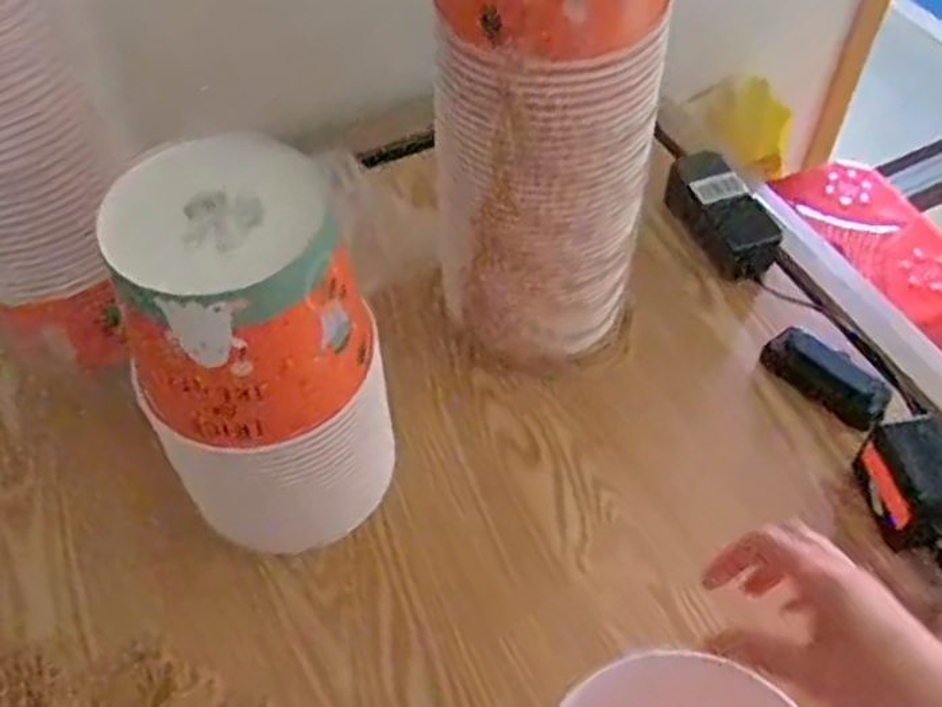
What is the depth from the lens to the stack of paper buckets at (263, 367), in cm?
60.3
